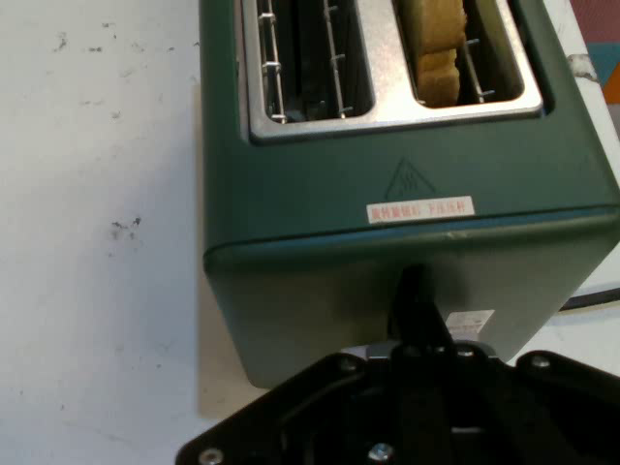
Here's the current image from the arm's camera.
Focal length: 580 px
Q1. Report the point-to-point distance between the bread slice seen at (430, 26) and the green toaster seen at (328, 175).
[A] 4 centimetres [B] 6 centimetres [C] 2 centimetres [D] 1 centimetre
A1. B

